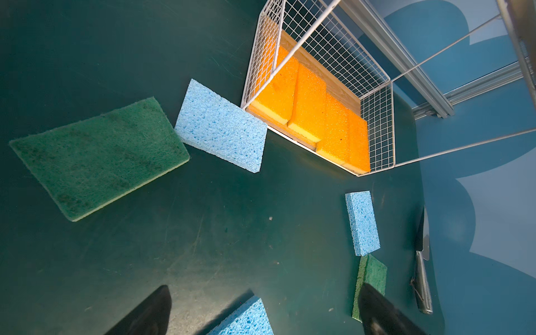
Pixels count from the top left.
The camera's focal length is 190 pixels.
To bring the jaws onto the green sponge at 92,159 vertically in the wrist view, the gripper should travel 27mm up.
Compared with the fingertips, the green sponge at 92,159 sits off to the side by 154mm to the left.
To line the gripper up with the blue sponge at 215,126 in its own frame, it must move 35mm up.
The gripper's remaining advance to be level with the green sponge at 92,159 is 94mm.
Along where the gripper points, the separation between its tips and the blue sponge at 215,126 is 178mm.
